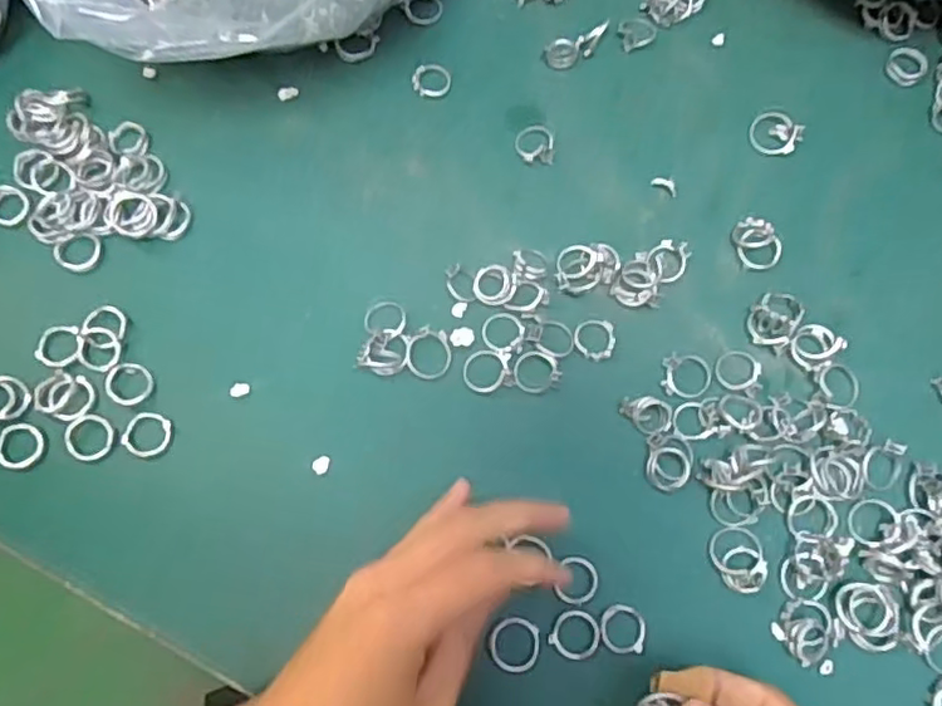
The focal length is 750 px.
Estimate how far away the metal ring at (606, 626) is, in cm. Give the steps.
Opposite edges: (623, 604), (623, 654)
Actual size ~ 2.2 cm
Apparent size = 654 - 604 = 50 px
Distance = focal length * actual size / apparent size = 750 * 2.2 / 50 = 33.0 cm
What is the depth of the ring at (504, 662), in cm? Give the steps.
Opposite edges: (513, 616), (513, 674)
Actual size ~ 2.5 cm
Apparent size = 674 - 616 = 58 px
Distance = focal length * actual size / apparent size = 750 * 2.5 / 58 = 32.3 cm
